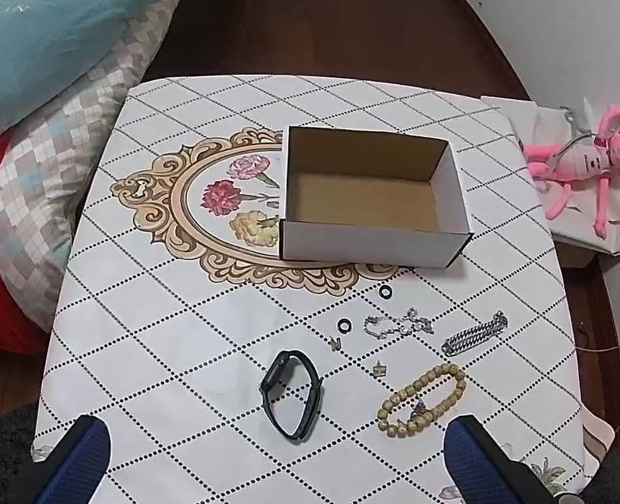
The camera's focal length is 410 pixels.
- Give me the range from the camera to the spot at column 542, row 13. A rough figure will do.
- Around 102 centimetres.
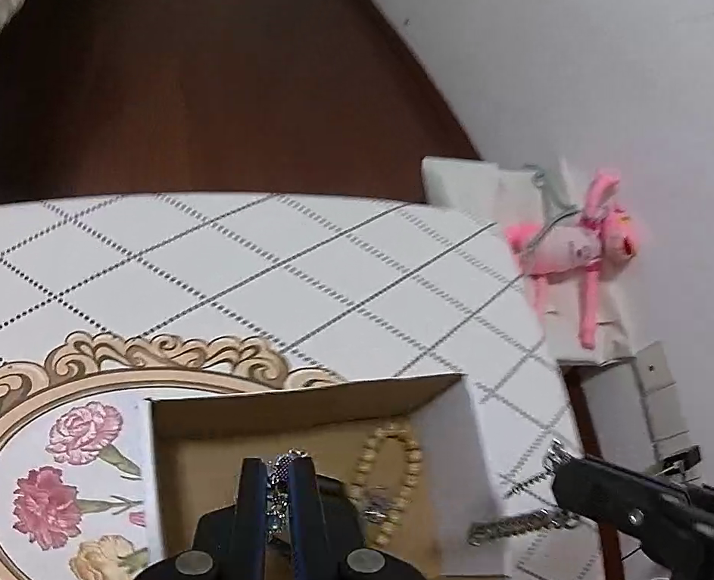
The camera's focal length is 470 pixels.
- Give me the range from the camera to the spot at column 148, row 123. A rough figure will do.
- Around 98 centimetres.
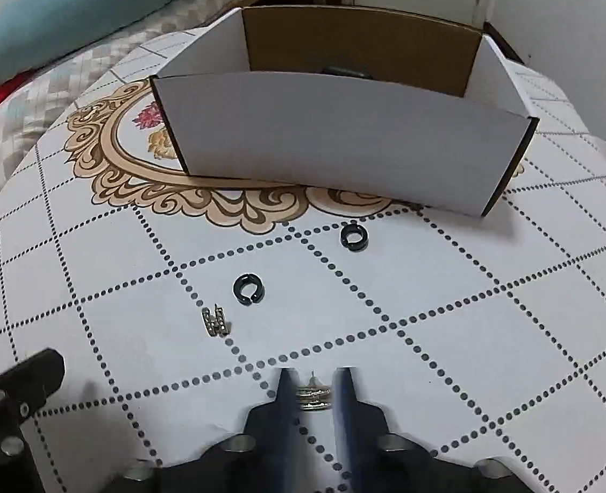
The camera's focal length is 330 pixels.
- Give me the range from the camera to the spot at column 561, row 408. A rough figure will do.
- Around 11 centimetres.
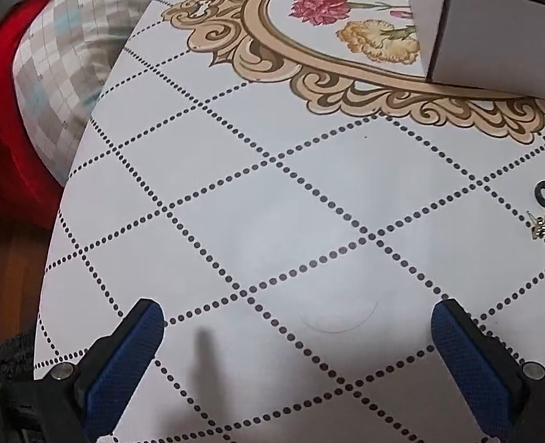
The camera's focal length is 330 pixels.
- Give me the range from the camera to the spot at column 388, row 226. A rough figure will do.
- Around 14 centimetres.
